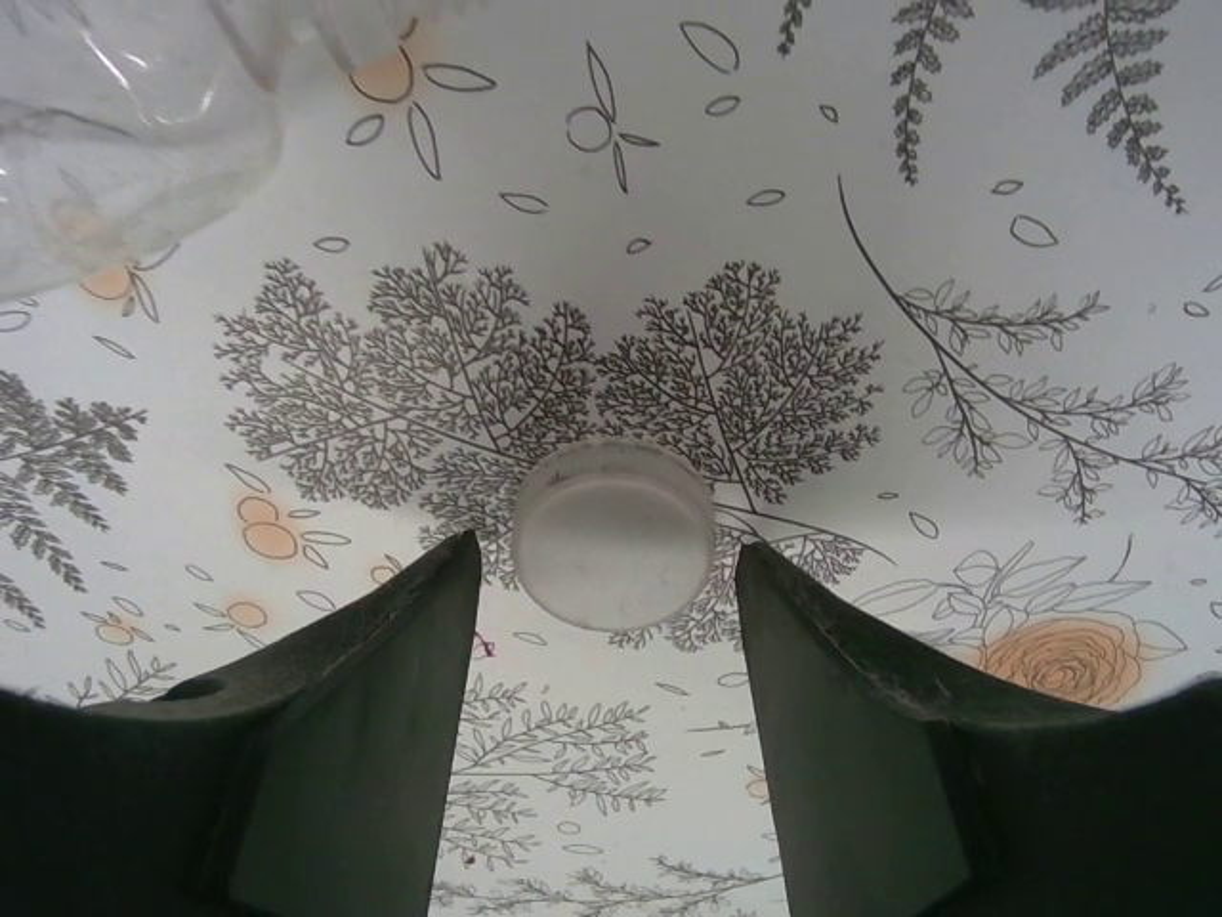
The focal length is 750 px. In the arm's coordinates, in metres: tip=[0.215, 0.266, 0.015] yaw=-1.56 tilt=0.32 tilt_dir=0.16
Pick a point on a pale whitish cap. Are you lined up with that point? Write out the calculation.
Pale whitish cap: pixel (613, 516)
Where the gripper would land: (605, 552)
Gap right in the image ≈ 0.002 m
Gap up in the image ≈ 0.012 m
Image right, in the arm's axes = (cos(yaw), sin(yaw)) = (cos(-1.56), sin(-1.56)) = (0.011, -1.000)
Image up, in the arm's axes = (-sin(yaw), cos(yaw)) = (1.000, 0.011)
Move = gap right * image right + gap up * image up = 0.002 * (0.011, -1.000) + 0.012 * (1.000, 0.011) = (0.012, -0.002) m
New position = tip + move = (0.215, 0.266) + (0.012, -0.002) = (0.227, 0.264) m
Distance to move = sqrt(0.012^2 + (-0.002)^2) = 0.012 m
Lined up (within 0.02 m)? 0.012 < 0.02, so yes
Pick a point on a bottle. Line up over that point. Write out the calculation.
Bottle: pixel (138, 104)
Where the gripper would land: (605, 552)
Gap right in the image ≈ -0.071 m
Gap up in the image ≈ 0.081 m
Image right, in the arm's axes = (cos(yaw), sin(yaw)) = (cos(-1.56), sin(-1.56)) = (0.011, -1.000)
Image up, in the arm's axes = (-sin(yaw), cos(yaw)) = (1.000, 0.011)
Move = gap right * image right + gap up * image up = -0.071 * (0.011, -1.000) + 0.081 * (1.000, 0.011) = (0.080, 0.072) m
New position = tip + move = (0.215, 0.266) + (0.080, 0.072) = (0.295, 0.338) m
Distance to move = sqrt(0.080^2 + 0.072^2) = 0.108 m
Already lined up (within 0.02 m)? 0.108 >= 0.02, so no
